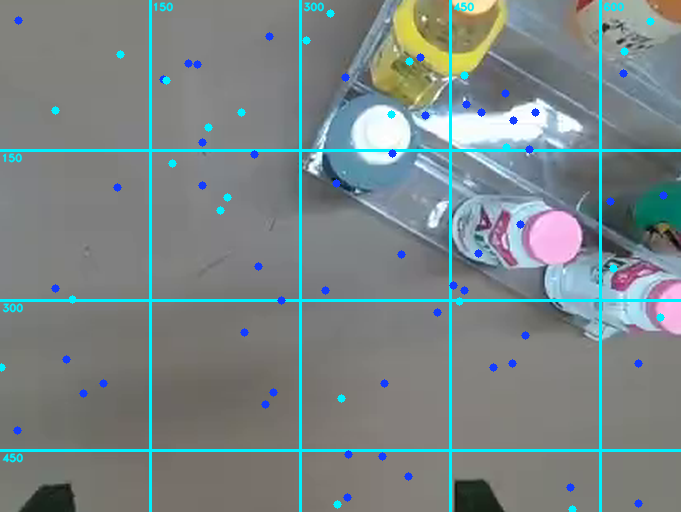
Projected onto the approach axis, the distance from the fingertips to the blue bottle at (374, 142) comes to 11.3 inches.
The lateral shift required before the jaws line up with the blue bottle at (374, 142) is 2.1 inches to the right.
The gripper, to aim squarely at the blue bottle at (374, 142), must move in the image up.
